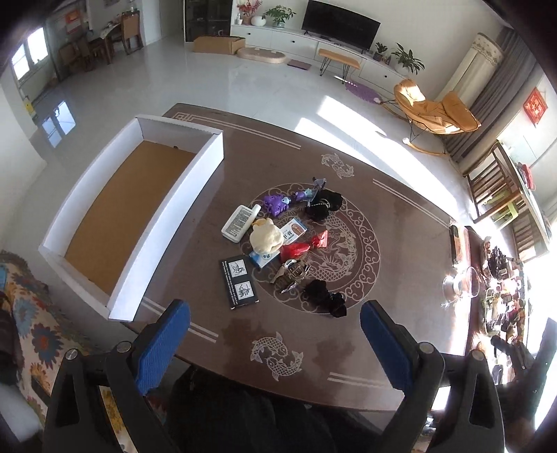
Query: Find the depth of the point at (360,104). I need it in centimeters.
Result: 174.2 cm
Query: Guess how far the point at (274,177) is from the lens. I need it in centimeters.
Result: 56.8 cm
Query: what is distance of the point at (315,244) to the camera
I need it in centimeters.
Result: 48.0 cm
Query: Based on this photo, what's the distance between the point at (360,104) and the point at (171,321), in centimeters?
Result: 240.1 cm
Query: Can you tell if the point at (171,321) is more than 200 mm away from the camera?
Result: No
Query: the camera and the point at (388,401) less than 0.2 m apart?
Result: No
